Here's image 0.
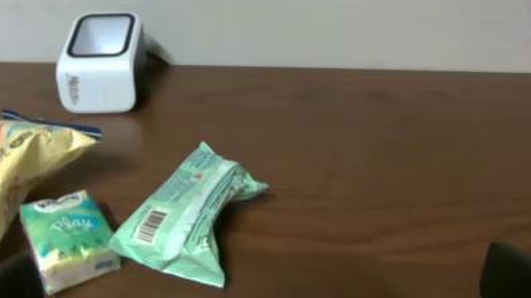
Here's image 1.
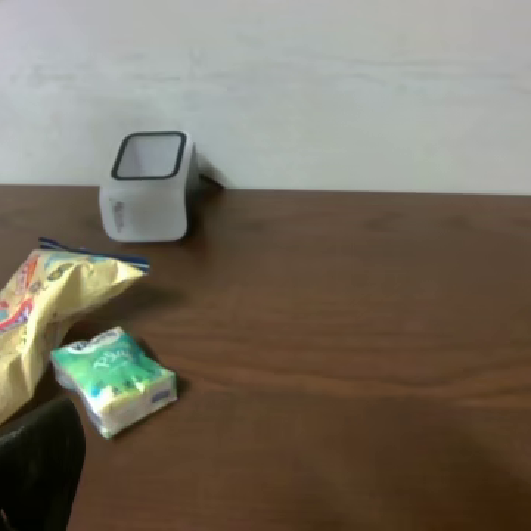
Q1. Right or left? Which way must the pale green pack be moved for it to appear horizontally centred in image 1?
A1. right

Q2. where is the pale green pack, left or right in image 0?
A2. left

